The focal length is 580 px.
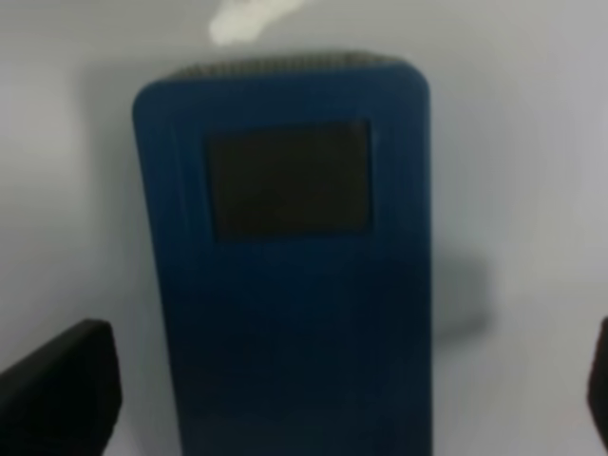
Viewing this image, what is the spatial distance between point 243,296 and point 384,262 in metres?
0.029

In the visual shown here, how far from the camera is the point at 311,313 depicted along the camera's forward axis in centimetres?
11.6

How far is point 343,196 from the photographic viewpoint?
0.361 feet

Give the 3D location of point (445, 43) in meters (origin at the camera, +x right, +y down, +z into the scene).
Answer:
(0.032, -0.041, 0.130)

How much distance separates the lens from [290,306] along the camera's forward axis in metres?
0.115

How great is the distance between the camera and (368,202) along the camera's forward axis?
0.110 metres

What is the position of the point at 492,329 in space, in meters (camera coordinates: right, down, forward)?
(0.047, 0.026, 0.144)

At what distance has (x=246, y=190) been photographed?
11.0cm

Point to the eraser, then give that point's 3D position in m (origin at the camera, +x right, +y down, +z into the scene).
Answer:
(284, 285), at (-0.004, 0.012, 0.114)

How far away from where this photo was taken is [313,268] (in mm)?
113

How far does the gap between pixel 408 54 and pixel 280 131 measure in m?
0.042

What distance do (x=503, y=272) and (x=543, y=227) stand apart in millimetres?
14

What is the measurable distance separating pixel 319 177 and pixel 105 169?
56mm

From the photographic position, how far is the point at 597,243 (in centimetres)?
14.0

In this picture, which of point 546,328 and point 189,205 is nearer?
point 189,205

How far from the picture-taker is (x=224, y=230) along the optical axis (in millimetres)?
112

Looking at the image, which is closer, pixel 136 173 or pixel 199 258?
pixel 199 258
